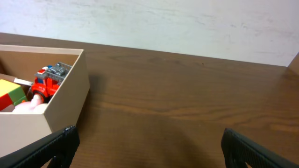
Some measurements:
The spot at 38,81 sits 29.3 centimeters from the camera.
The spot at 119,95 has a depth from the camera of 37.1 centimeters.
Straight-line distance, the spot at 191,107 to the container located at 66,94: 26.7 centimeters.
